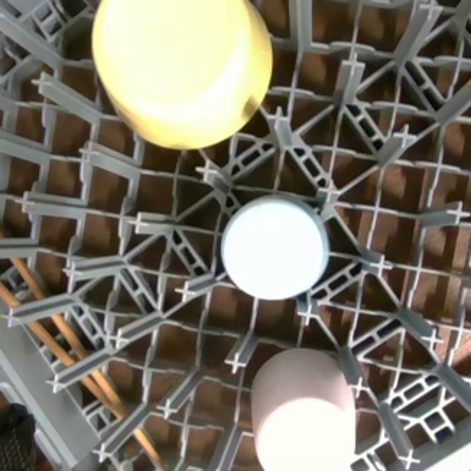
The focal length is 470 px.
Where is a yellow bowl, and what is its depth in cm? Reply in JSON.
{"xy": [179, 49], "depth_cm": 28.1}
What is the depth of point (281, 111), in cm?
32.6
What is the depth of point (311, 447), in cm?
27.1
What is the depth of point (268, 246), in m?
0.267
